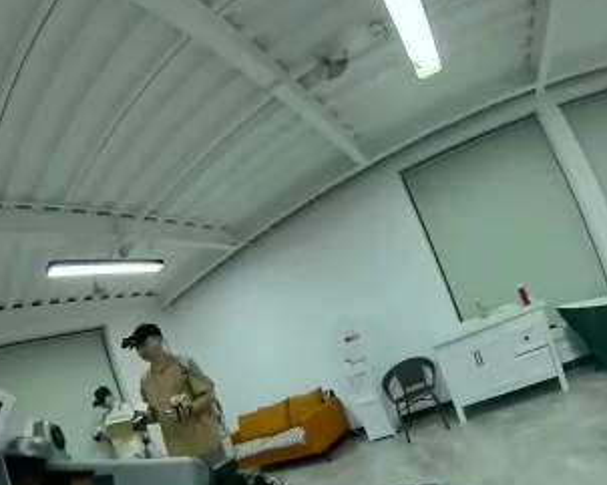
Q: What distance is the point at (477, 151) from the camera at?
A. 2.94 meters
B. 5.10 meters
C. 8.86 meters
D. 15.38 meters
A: A. 2.94 meters
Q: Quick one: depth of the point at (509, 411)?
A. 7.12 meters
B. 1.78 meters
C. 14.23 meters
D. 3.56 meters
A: B. 1.78 meters
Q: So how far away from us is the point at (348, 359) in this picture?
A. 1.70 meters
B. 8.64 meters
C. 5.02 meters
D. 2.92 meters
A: D. 2.92 meters
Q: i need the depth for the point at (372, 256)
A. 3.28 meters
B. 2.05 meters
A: A. 3.28 meters
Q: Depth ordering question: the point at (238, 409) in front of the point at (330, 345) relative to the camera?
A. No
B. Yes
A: A. No
